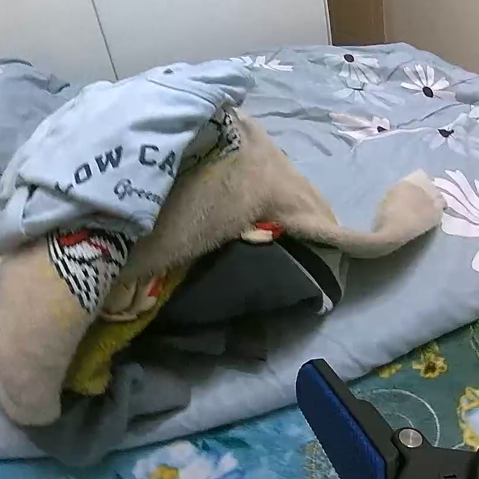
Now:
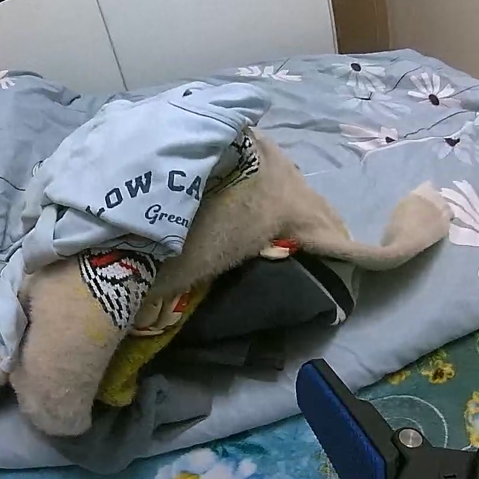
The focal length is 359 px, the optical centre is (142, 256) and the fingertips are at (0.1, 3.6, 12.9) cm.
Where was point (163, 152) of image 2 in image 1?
[135, 126]
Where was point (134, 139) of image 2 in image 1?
[108, 114]
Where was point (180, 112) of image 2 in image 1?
[158, 88]
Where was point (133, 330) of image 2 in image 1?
[104, 314]
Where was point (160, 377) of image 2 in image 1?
[136, 366]
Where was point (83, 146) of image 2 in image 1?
[58, 125]
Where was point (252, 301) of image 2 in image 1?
[231, 285]
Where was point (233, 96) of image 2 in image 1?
[214, 72]
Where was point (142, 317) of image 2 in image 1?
[113, 301]
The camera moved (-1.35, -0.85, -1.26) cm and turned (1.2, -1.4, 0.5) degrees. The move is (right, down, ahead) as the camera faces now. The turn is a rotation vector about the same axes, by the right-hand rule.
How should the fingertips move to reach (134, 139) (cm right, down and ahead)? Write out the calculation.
Match in image 1: (108, 114)
Lens distortion: too large to triangulate
Depth by eye ≈ 25.3 cm
Right of the camera ≈ -0.6 cm
Down from the camera ≈ -8.5 cm
From the fingertips = (right, down, depth) - fingertips = (-0.6, -8.5, 25.3) - (0.1, 3.6, 12.9) = (-0.7, -12.1, 12.4) cm
Is that point where the fingertips would close? no
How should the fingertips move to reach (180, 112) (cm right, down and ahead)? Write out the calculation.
Match in image 1: (158, 88)
Lens distortion: too large to triangulate
Depth by eye ≈ 25.4 cm
Right of the camera ≈ 2.9 cm
Down from the camera ≈ -10.8 cm
From the fingertips = (right, down, depth) - fingertips = (2.9, -10.8, 25.4) - (0.1, 3.6, 12.9) = (2.8, -14.4, 12.5) cm
Is that point where the fingertips would close? no
